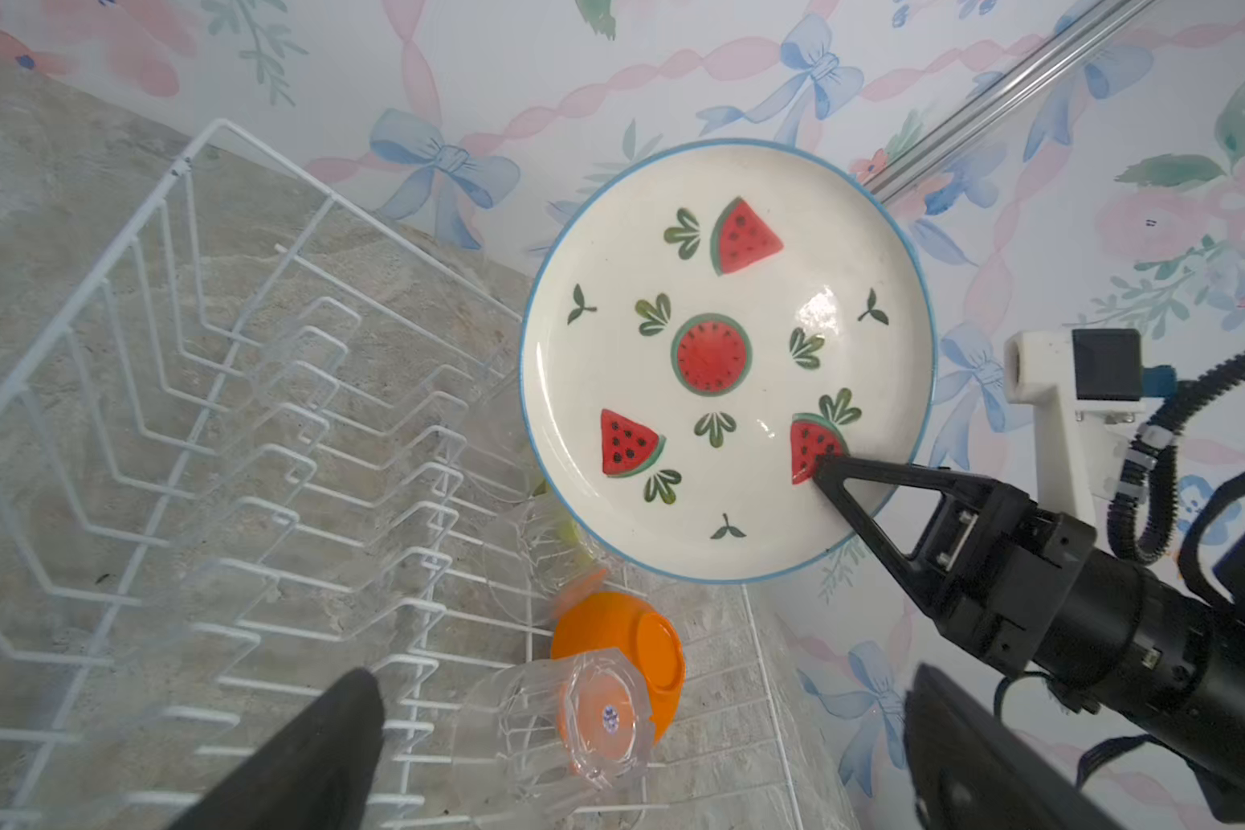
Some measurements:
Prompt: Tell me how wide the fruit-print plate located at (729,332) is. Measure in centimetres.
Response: 21.1 centimetres

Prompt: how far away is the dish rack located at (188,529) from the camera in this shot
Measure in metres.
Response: It's roughly 0.287 metres from the lens.

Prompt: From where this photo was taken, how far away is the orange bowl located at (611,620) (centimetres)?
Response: Somewhere near 39.4 centimetres.

